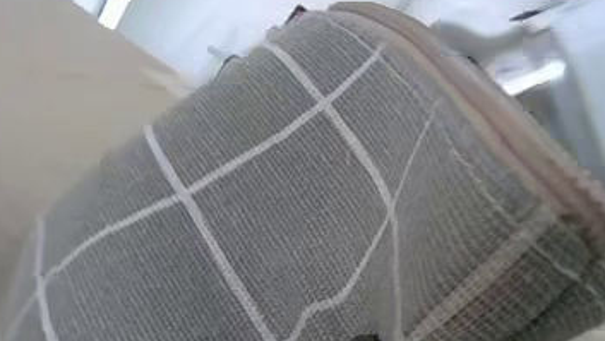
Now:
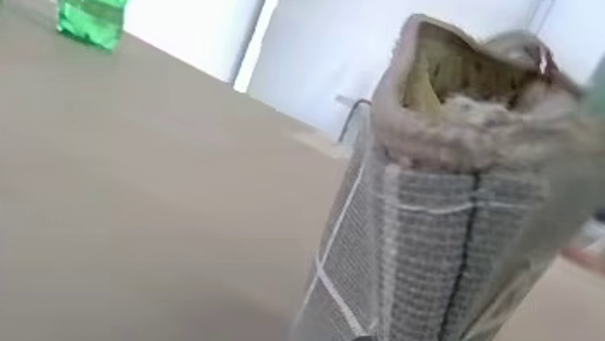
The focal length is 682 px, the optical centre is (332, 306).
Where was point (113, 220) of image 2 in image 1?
out of view
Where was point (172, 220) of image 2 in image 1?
out of view
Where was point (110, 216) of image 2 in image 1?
out of view
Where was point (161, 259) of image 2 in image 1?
out of view
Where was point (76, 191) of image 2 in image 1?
out of view
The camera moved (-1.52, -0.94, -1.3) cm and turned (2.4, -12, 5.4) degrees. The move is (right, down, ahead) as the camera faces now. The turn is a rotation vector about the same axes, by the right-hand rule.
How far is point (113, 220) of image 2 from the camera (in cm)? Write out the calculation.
Match in image 1: out of view, so can't triangulate
Depth ≈ 30.1 cm
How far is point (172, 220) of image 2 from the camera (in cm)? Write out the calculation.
Match in image 1: out of view, so can't triangulate
Depth ≈ 32.9 cm
